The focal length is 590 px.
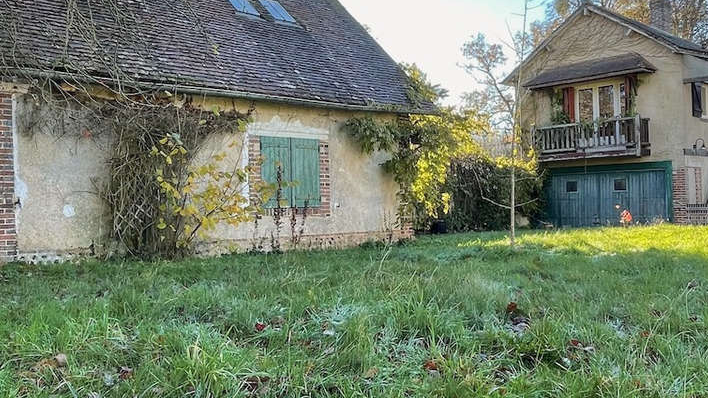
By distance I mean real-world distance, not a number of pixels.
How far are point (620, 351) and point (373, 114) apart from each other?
26.4 ft

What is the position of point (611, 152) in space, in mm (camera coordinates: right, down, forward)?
(7030, -1284, 17494)

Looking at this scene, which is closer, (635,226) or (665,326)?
(665,326)

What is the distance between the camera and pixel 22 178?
7002 millimetres

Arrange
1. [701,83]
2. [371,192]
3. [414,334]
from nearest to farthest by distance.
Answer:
[414,334] < [371,192] < [701,83]

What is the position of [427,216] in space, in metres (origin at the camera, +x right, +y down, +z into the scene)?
(1.51, 0.38, 12.94)

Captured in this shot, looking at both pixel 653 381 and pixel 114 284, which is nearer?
pixel 653 381

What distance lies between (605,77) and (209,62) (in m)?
12.9

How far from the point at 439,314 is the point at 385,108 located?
24.3 feet

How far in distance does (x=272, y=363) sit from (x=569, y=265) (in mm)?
4865

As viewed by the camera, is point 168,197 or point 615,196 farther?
point 615,196

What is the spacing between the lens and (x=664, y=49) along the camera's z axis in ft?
58.2

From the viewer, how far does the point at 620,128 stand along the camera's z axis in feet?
57.8

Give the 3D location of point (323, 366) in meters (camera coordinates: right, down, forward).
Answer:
(-0.16, 0.84, 2.95)

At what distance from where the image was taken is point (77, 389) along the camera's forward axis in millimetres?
2522

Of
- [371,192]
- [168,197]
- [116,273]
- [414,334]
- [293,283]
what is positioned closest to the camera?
[414,334]

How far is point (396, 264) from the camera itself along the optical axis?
6.80 metres

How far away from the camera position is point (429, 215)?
41.4ft

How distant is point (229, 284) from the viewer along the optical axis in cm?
525

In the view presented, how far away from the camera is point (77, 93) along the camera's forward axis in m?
7.21

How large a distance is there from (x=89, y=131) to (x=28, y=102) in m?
0.84

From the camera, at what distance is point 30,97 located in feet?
23.1

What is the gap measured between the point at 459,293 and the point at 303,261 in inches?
124
